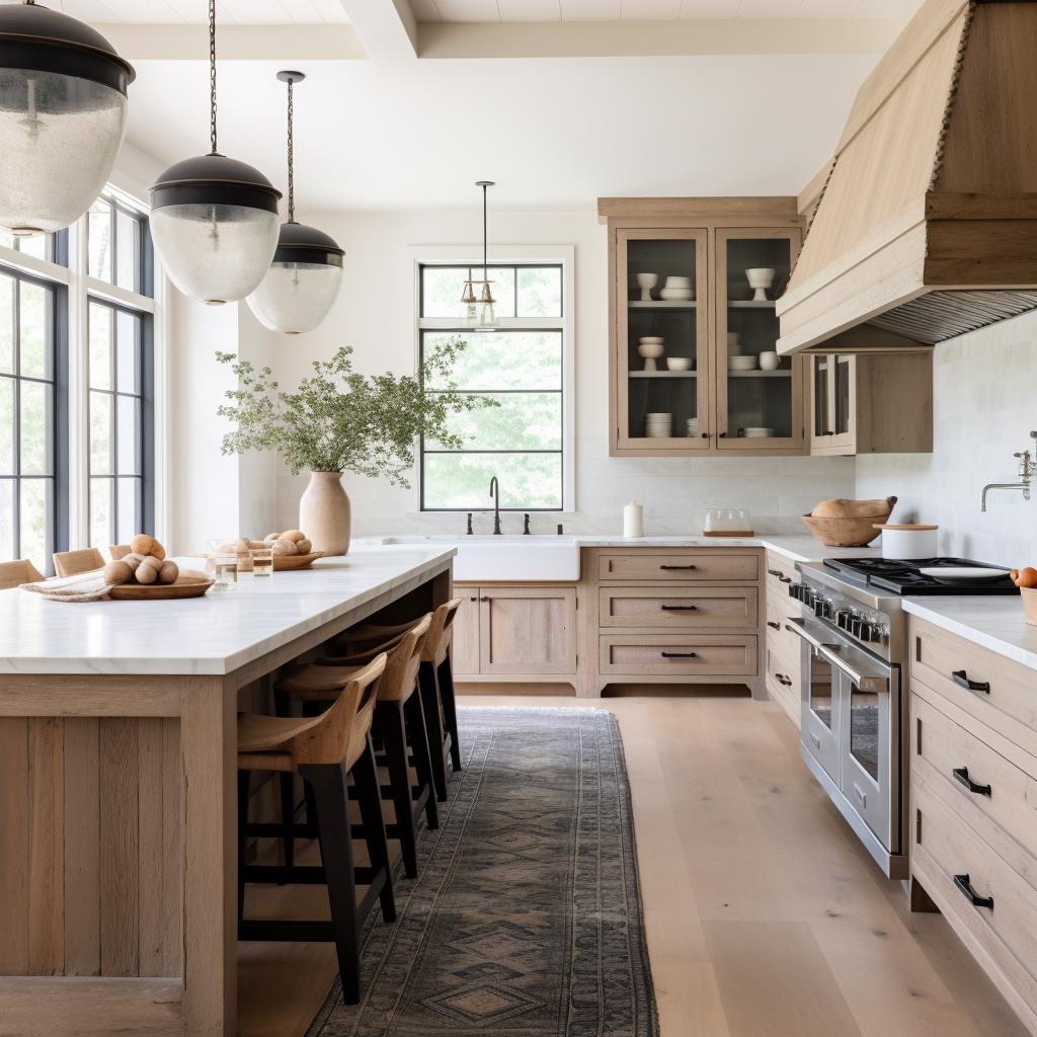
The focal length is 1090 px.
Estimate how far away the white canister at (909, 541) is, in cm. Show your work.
Edge pixels: (881, 540), (938, 543)
Real size ≈ 21.1 cm
Size in the image = √((938 - 881)² + (543 - 540)²) = 57 px
Distance from the camera = focal length · real size / size in the image = 1090 · 21.1 / 57 = 403.5 cm
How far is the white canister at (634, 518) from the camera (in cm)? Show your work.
Edge pixels: (633, 502), (633, 538)
Real size ≈ 20.7 cm
Size in the image = 538 - 502 = 36 px
Distance from the camera = focal length · real size / size in the image = 1090 · 20.7 / 36 = 626.8 cm
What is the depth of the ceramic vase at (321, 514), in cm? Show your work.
Edge pixels: (324, 471), (324, 556)
Real size ≈ 32.9 cm
Size in the image = 556 - 471 = 85 px
Distance from the camera = focal length · real size / size in the image = 1090 · 32.9 / 85 = 421.9 cm
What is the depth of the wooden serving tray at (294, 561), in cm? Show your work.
Edge pixels: (273, 559), (322, 556)
Real size ≈ 16.9 cm
Size in the image = √((322 - 273)² + (559 - 556)²) = 49 px
Distance from the camera = focal length · real size / size in the image = 1090 · 16.9 / 49 = 375.9 cm
